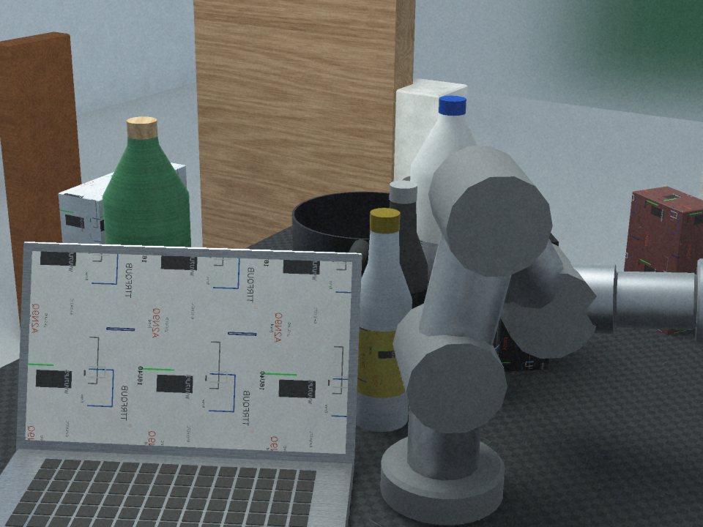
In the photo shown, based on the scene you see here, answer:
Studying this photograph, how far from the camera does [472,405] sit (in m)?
0.950

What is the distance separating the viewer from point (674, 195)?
138.1 centimetres

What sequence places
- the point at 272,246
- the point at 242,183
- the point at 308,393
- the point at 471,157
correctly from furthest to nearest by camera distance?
the point at 242,183
the point at 272,246
the point at 308,393
the point at 471,157

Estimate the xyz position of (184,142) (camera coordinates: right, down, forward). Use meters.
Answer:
(-0.763, -0.555, 5.010)

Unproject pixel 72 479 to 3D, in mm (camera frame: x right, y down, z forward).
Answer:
(-261, 203, 1027)

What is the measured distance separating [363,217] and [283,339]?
1.687ft

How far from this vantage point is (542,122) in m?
5.460

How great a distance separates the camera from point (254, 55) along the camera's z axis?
2676 mm

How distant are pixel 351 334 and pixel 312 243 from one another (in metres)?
0.345

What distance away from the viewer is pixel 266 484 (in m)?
1.021

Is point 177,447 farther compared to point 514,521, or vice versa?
point 177,447

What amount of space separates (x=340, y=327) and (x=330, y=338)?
14 millimetres

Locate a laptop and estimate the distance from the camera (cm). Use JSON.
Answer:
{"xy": [184, 388], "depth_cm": 106.9}

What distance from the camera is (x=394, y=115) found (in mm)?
2530

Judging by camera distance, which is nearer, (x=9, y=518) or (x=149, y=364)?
(x=9, y=518)

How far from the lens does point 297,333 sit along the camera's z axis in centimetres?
106.4

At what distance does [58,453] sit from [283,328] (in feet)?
0.826

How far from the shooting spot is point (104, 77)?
559.5 cm
